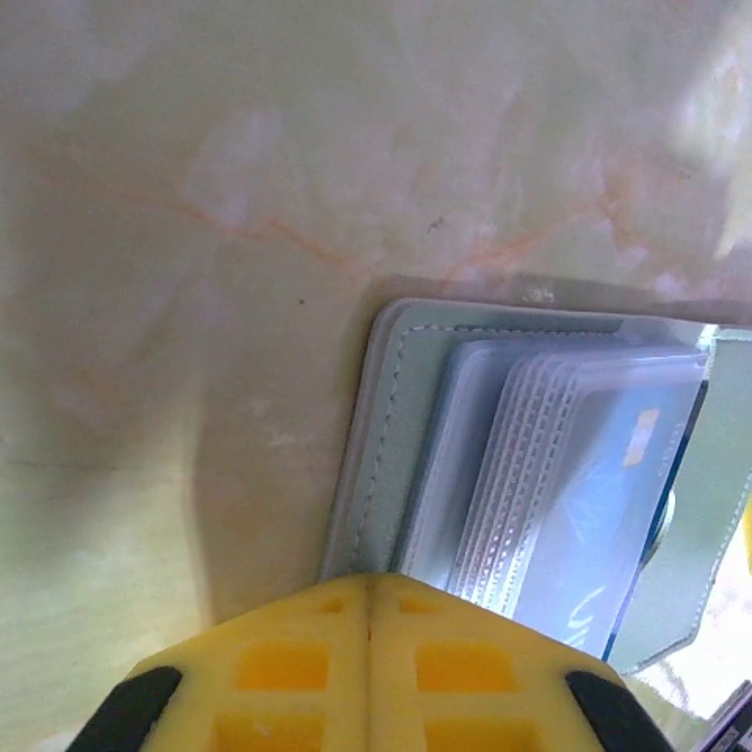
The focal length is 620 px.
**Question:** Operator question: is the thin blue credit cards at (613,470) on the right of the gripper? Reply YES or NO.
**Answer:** YES

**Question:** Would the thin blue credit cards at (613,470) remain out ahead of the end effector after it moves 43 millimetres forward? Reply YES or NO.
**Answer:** NO

